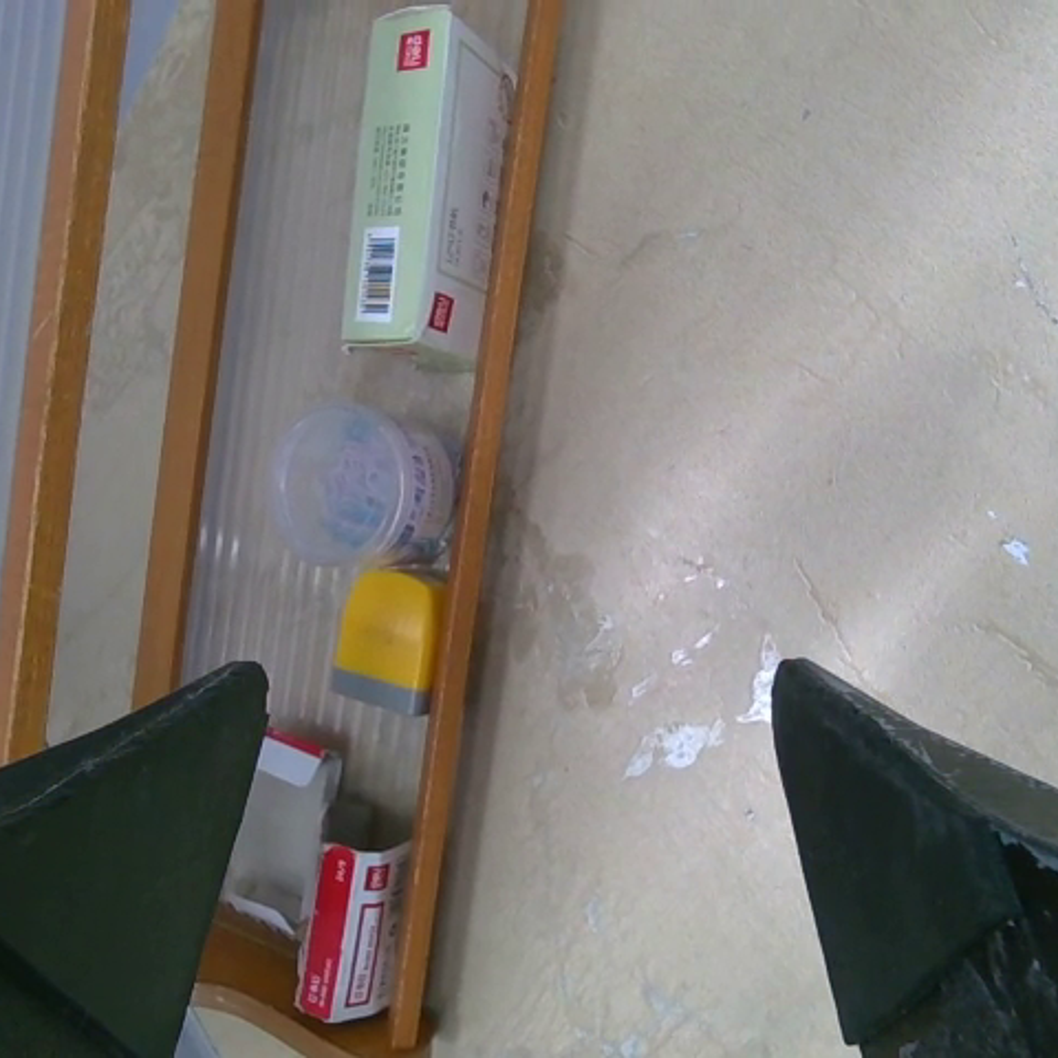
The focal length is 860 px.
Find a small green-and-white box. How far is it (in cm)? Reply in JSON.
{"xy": [437, 100], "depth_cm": 28.3}
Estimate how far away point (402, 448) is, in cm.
30.0
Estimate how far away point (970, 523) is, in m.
0.256
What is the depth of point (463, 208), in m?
0.300
